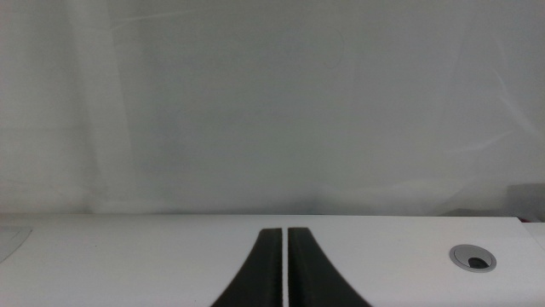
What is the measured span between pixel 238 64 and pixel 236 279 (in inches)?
19.08

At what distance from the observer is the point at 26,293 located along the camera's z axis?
19.29 inches

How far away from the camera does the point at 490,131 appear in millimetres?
592

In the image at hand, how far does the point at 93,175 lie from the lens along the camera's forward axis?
2.067ft

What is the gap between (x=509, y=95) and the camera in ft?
1.857

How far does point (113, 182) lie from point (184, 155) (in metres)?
0.130

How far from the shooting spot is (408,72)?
0.545 meters

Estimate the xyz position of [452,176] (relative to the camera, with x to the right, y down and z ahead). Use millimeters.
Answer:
(300, 34, 625)

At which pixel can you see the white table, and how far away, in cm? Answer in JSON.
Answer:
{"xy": [128, 255], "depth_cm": 55.5}

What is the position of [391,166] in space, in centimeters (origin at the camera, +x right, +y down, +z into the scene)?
(19.7, 1.8, 61.4)

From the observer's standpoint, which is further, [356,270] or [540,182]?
[540,182]

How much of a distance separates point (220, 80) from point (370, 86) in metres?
0.216

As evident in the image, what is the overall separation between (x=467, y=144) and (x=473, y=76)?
0.109 m

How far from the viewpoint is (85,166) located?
2.046 feet

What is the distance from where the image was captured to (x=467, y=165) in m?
0.617

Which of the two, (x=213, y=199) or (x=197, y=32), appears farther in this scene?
(x=213, y=199)

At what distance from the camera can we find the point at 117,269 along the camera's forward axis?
1.733 ft
